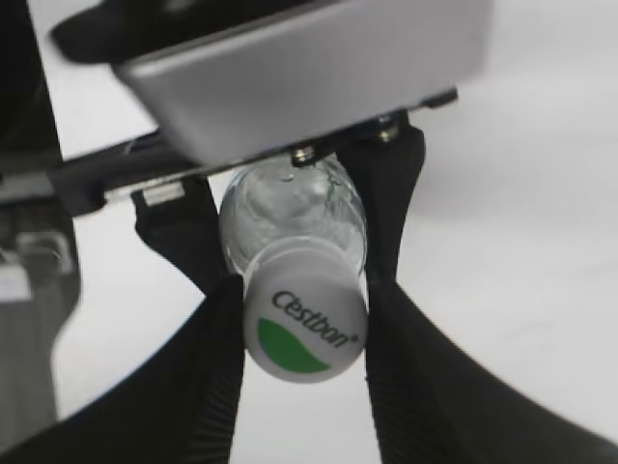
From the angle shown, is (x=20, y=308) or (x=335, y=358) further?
(x=20, y=308)

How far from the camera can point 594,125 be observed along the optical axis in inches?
11.12

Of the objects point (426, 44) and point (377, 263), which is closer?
point (426, 44)

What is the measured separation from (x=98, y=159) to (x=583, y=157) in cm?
27.0

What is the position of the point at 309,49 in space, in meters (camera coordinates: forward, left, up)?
(0.076, 0.000, 0.026)

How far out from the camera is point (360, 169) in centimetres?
16.8

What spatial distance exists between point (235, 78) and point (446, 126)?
0.226 meters

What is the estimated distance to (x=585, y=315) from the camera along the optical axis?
32.2 cm

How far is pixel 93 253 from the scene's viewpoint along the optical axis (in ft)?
0.954

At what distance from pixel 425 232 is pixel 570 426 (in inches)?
9.48

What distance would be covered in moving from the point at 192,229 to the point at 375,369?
0.080 metres

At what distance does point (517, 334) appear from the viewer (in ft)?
1.062

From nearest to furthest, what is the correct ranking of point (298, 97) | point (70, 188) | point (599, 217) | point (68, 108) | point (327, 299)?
point (298, 97)
point (327, 299)
point (70, 188)
point (68, 108)
point (599, 217)

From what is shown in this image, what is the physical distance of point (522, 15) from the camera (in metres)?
0.263

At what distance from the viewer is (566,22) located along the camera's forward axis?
0.868 feet

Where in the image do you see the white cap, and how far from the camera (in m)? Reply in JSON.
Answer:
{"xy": [306, 324], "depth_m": 0.114}

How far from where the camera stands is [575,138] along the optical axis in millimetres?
285

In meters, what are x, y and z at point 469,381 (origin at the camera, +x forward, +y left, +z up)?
(0.074, -0.024, -0.026)
